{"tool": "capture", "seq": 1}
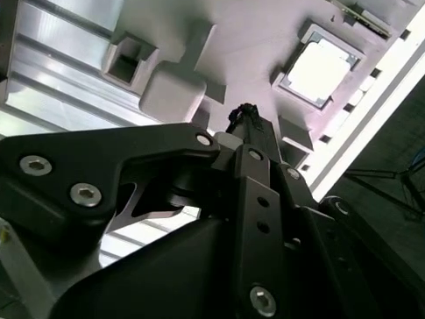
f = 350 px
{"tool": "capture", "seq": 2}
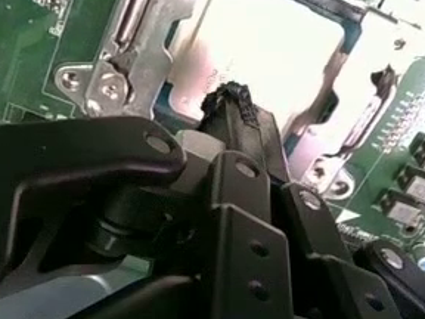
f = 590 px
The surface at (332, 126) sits 17 centimetres from the camera.
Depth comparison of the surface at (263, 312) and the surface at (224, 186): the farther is the surface at (224, 186).
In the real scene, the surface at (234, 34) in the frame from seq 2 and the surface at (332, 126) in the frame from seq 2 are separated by 4 centimetres, point to point.
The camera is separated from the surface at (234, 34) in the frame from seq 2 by 16 centimetres.
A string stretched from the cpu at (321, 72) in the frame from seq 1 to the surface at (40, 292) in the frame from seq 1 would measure 28 centimetres.
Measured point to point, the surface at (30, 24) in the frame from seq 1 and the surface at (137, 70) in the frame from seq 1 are 12 centimetres apart.
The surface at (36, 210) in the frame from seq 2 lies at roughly 9 centimetres from the camera.
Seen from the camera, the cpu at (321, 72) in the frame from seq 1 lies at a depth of 29 centimetres.
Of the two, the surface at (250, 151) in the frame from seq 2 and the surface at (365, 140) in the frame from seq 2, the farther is the surface at (365, 140) in the frame from seq 2.
